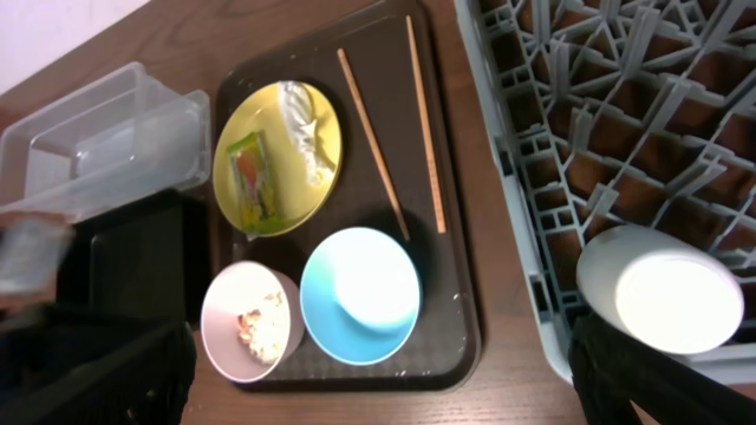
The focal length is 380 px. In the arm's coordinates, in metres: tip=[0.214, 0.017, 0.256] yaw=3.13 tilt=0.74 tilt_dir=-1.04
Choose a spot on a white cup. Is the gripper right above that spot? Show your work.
White cup: pixel (659, 289)
Going straight down, the gripper lands at: (507, 304)
Gap right in the image: about 0.091 m
Gap up in the image: about 0.014 m
Image right, in the arm's axes = (cos(yaw), sin(yaw)) = (cos(3.13), sin(3.13)) = (-1.000, 0.012)
Image up, in the arm's axes = (-sin(yaw), cos(yaw)) = (-0.012, -1.000)
Move = gap right * image right + gap up * image up = 0.091 * (-1.000, 0.012) + 0.014 * (-0.012, -1.000) = (-0.091, -0.013) m
Target = tip + move = (0.214, 0.017) + (-0.091, -0.013) = (0.123, 0.004) m
Length of the move = sqrt((-0.091)^2 + (-0.013)^2) = 0.092 m
Lined up (within 0.02 m)? 0.092 >= 0.02, so no
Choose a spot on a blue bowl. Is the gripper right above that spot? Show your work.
Blue bowl: pixel (360, 282)
Going straight down, the gripper lands at: (507, 304)
Gap right in the image: about -0.138 m
Gap up in the image: about 0.018 m
Image right, in the arm's axes = (cos(yaw), sin(yaw)) = (cos(3.13), sin(3.13)) = (-1.000, 0.012)
Image up, in the arm's axes = (-sin(yaw), cos(yaw)) = (-0.012, -1.000)
Move = gap right * image right + gap up * image up = -0.138 * (-1.000, 0.012) + 0.018 * (-0.012, -1.000) = (0.138, -0.020) m
Target = tip + move = (0.214, 0.017) + (0.138, -0.020) = (0.352, -0.003) m
Length of the move = sqrt(0.138^2 + (-0.020)^2) = 0.139 m
Lined up (within 0.02 m)? 0.139 >= 0.02, so no
